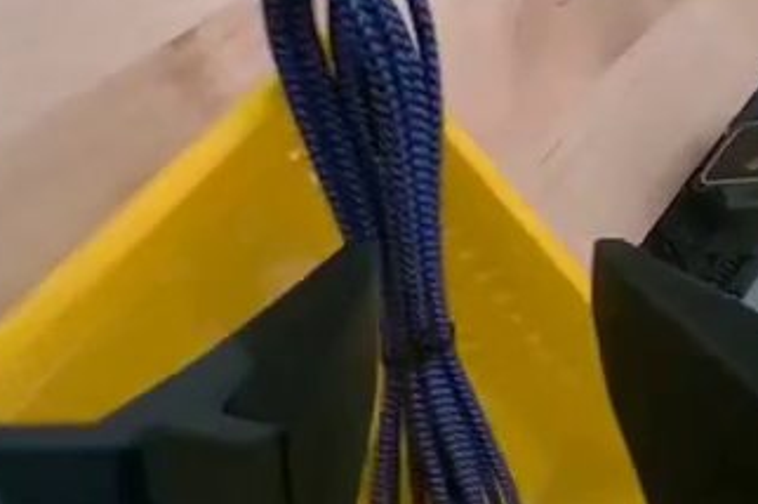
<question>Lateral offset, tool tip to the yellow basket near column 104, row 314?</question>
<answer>66 mm to the left</answer>
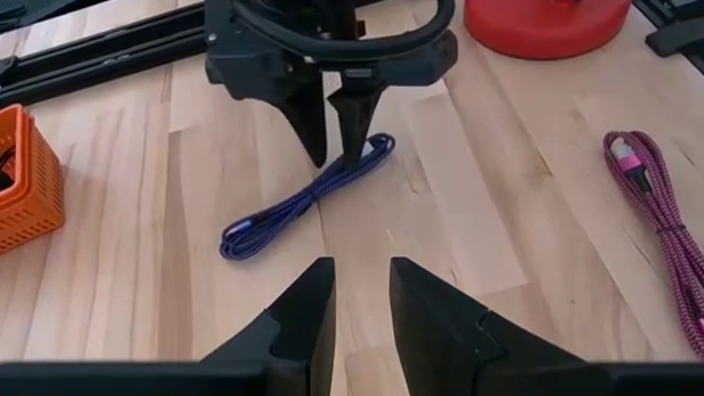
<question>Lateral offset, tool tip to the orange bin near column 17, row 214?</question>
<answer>279 mm to the left</answer>
